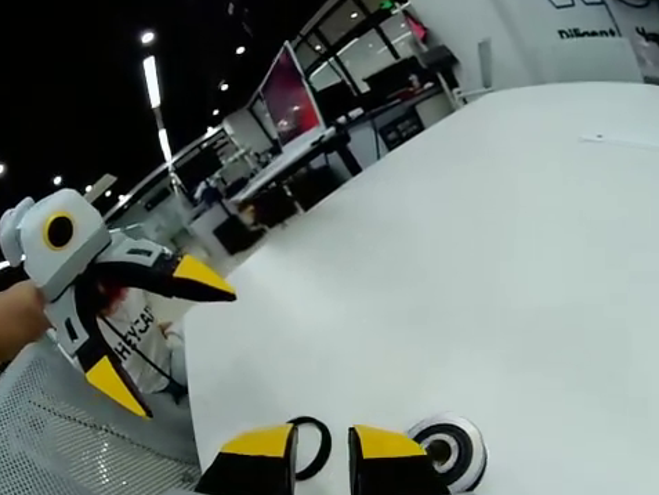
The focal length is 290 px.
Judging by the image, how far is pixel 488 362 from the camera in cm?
14.1

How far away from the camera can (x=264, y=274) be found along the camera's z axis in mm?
439

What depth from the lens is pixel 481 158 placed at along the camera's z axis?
1.268ft

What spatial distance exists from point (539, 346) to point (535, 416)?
44 millimetres

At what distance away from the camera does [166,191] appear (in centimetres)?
414.2

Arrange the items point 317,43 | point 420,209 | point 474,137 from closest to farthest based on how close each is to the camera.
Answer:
point 420,209 < point 474,137 < point 317,43

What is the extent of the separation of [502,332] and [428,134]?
636 millimetres

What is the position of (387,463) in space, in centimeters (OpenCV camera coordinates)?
(1.8, 6.4, 6.9)

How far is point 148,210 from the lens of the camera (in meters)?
4.05

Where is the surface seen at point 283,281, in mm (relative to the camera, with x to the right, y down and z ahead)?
(-60, 44, 379)

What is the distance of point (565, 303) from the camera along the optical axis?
5.45 inches

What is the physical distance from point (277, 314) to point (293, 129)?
563 mm

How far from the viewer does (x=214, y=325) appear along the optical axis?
37.9 centimetres

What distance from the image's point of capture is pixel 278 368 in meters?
0.23

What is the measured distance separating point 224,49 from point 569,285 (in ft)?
13.06

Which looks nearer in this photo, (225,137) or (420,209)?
(420,209)

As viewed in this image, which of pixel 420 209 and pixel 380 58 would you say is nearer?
pixel 420 209

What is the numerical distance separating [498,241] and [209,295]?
0.23m

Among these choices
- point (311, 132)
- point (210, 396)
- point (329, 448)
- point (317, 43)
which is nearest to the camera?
point (329, 448)

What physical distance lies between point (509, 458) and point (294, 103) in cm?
73.2

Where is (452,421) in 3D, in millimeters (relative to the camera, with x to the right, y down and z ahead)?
(58, 78, 109)

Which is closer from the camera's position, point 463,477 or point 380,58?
point 463,477

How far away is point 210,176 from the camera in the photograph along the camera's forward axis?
3204mm
